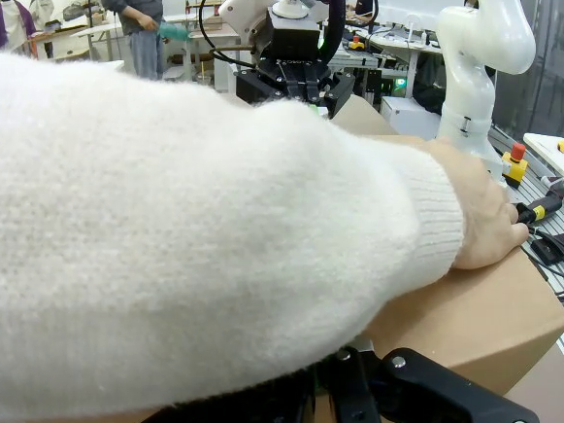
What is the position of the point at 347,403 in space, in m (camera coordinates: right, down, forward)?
(0.017, 0.051, 0.084)

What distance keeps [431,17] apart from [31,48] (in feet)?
13.53

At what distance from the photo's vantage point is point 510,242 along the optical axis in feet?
0.65

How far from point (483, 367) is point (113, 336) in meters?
0.18

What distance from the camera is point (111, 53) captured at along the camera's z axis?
2892mm

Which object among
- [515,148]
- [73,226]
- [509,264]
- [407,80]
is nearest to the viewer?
[73,226]

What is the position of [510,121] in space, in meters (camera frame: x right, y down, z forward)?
(2.353, -0.934, 3.019)

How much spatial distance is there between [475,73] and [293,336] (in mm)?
718

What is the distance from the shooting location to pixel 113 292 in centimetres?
6.7

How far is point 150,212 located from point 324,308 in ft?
0.16

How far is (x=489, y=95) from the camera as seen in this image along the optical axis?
0.61m

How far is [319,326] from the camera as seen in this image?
0.09 metres

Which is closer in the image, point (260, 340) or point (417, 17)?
point (260, 340)

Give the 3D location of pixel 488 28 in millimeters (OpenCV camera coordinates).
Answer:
(376, -333, 502)

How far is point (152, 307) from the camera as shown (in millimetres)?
70

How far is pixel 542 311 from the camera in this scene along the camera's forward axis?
165 mm

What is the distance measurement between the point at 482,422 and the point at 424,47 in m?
2.26

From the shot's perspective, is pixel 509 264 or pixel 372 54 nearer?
pixel 509 264

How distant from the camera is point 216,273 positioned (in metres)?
0.07

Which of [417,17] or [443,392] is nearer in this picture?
[443,392]

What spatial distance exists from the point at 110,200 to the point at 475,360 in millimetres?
172

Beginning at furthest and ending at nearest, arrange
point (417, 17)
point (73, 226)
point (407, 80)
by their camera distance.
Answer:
1. point (407, 80)
2. point (417, 17)
3. point (73, 226)

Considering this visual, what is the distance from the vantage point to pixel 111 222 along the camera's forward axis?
0.07 metres
